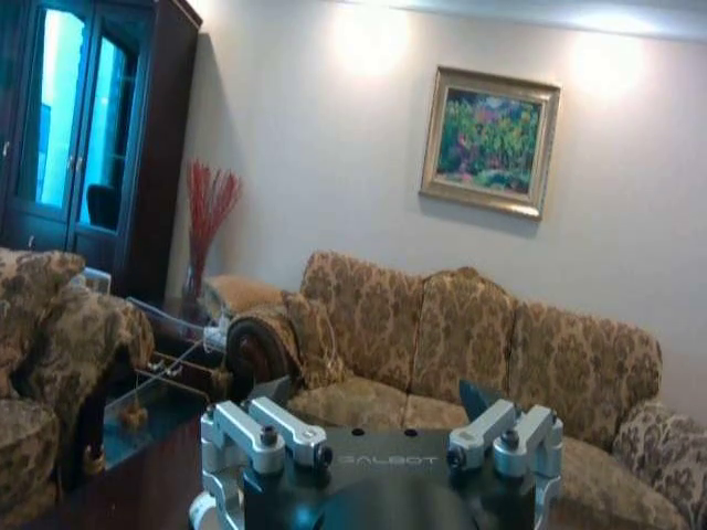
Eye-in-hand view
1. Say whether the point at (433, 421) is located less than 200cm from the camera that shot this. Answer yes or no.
Yes
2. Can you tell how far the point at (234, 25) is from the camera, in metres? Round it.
About 2.69m
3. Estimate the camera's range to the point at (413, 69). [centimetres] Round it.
About 246cm
